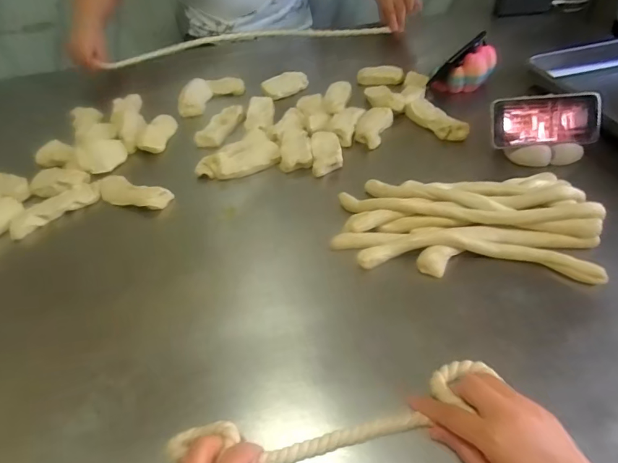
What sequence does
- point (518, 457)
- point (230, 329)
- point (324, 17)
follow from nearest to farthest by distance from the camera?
point (518, 457) < point (230, 329) < point (324, 17)

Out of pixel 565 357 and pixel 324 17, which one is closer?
pixel 565 357

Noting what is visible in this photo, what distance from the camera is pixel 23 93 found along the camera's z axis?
4.464 ft

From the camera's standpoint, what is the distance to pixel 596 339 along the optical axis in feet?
1.520

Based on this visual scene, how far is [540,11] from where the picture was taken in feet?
3.755

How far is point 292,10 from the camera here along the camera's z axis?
4.128ft

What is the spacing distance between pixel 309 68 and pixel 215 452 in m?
1.238

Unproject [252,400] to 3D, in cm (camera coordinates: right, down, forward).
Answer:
(-5.6, 16.7, 43.3)

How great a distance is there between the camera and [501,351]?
454mm

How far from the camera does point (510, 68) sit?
122.6cm

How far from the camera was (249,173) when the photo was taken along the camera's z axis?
2.324 feet

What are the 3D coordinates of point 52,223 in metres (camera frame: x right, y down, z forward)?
(-0.390, -0.013, 0.650)

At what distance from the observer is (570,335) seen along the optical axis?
1.506 ft

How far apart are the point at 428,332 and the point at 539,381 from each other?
0.362 feet

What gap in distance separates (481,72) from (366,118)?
0.249 m

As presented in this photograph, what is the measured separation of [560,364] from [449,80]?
0.589 meters

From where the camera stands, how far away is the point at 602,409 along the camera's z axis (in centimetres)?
40.9

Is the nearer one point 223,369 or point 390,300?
point 223,369

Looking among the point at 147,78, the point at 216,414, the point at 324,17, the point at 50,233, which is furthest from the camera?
the point at 324,17

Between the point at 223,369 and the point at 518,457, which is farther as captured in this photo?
the point at 223,369

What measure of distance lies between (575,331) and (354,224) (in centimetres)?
27.0

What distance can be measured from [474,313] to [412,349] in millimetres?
83

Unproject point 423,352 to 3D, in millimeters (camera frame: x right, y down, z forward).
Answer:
(120, 127, 466)
